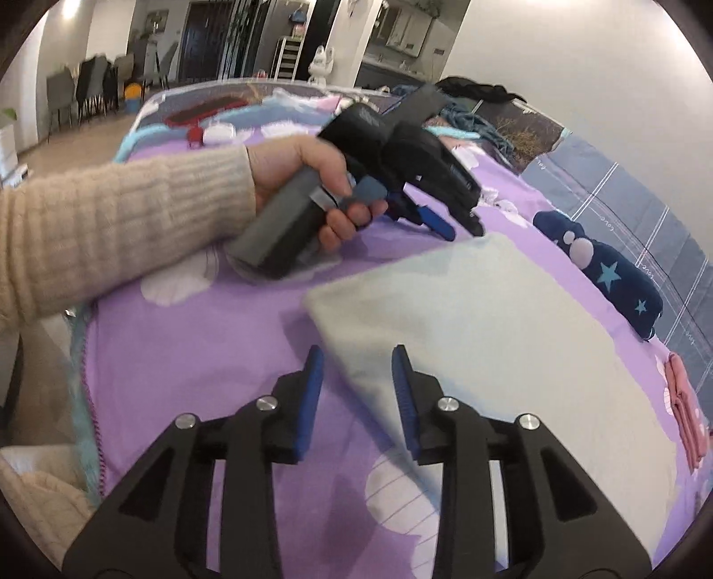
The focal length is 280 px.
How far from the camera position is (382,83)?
7.936 ft

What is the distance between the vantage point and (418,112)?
178 millimetres

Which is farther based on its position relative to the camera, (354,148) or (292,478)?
(354,148)

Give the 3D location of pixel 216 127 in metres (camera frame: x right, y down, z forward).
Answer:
(-0.214, -0.238, 0.330)

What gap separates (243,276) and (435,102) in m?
0.204

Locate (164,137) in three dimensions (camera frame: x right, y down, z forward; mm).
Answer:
(-297, -225, 300)

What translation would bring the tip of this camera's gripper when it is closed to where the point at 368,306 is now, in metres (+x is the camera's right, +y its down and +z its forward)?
(0.005, -0.023, 0.027)

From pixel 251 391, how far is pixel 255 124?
1.419 ft

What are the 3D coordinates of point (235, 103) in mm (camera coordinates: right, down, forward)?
(-238, -350, 412)

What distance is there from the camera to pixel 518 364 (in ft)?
0.547

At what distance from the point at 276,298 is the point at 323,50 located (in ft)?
11.077

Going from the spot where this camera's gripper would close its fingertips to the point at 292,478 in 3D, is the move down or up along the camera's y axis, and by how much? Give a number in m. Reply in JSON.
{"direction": "down", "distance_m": 0.046}

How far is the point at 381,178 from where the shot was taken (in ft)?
0.628

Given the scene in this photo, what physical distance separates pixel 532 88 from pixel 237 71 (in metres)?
4.215

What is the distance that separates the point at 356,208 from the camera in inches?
7.25

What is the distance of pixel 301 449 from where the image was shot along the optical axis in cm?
6.5

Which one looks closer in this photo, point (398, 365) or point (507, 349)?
point (398, 365)

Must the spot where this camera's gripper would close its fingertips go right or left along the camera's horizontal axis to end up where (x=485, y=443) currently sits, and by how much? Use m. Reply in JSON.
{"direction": "right", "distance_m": 0.033}

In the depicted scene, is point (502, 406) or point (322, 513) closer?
point (322, 513)

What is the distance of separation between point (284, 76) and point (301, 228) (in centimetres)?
436.9

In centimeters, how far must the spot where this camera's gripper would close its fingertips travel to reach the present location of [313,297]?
4.4

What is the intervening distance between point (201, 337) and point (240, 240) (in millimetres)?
63

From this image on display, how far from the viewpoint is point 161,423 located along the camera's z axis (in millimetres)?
90

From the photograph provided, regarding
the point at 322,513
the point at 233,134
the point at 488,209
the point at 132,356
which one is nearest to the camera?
the point at 322,513

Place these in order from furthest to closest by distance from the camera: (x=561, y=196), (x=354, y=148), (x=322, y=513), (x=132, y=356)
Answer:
(x=561, y=196), (x=354, y=148), (x=132, y=356), (x=322, y=513)

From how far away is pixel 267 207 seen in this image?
16.3 cm

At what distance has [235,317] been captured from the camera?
14.6 centimetres
